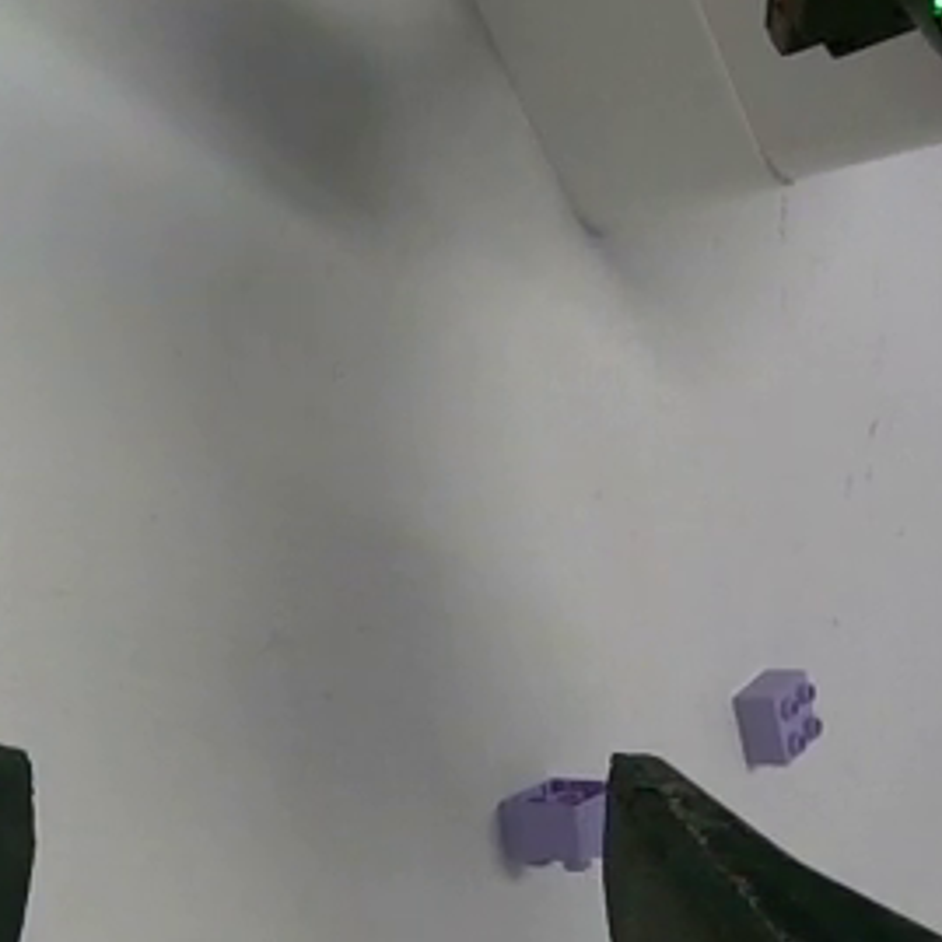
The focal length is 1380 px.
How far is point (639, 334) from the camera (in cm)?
53.8
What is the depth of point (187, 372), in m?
0.375
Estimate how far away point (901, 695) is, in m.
0.710
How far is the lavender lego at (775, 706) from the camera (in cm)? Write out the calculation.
Physical size ≈ 3.8 cm
Edge pixels: (769, 674), (787, 763)
Apparent size = √((787 − 769)² + (763 − 674)²) = 91 px
Depth = focal length × physical size ÷ apparent size = 1380 × 3.8 ÷ 91 = 57.6 cm
